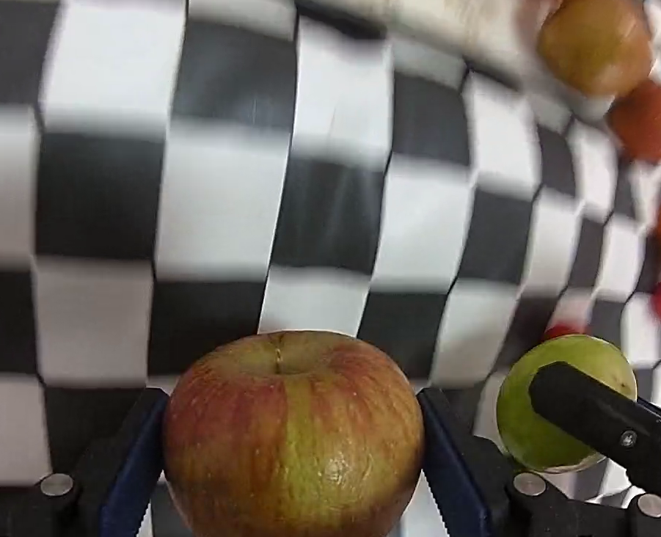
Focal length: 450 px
range to pixel (x=361, y=506) (centimeters) = 8.5
red-green apple position in the image = (x=291, y=449)
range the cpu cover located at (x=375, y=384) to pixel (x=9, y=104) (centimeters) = not in this picture
depth reading for pixel (x=499, y=477) (centimeters) = 8.2
